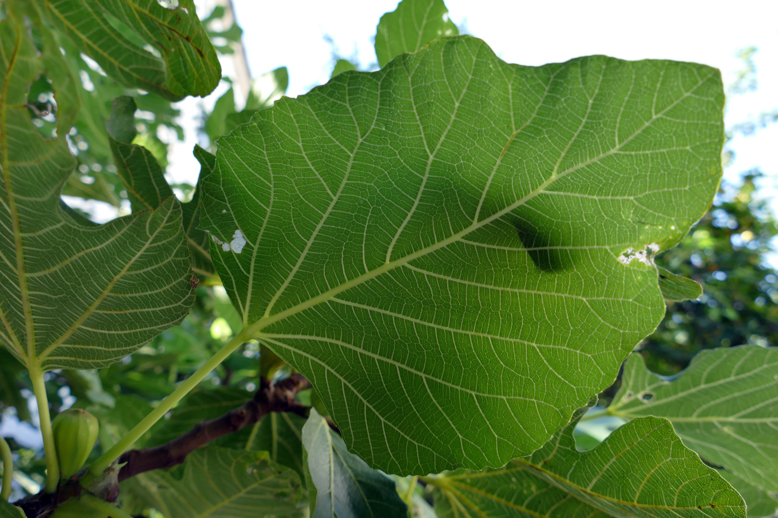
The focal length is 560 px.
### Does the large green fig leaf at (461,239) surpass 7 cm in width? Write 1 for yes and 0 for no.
1

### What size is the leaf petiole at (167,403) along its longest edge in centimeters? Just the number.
7.6

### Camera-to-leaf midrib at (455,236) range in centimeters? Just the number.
17.6

